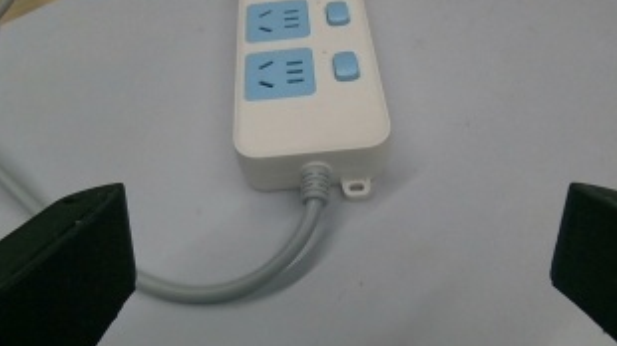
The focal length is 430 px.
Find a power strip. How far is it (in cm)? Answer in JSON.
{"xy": [311, 118], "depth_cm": 19.6}
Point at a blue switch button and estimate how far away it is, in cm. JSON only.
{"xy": [347, 68], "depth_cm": 20.8}
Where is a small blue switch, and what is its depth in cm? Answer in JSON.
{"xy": [337, 16], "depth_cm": 22.9}
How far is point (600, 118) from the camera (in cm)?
21.7
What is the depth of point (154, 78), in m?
0.262
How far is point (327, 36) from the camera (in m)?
0.225
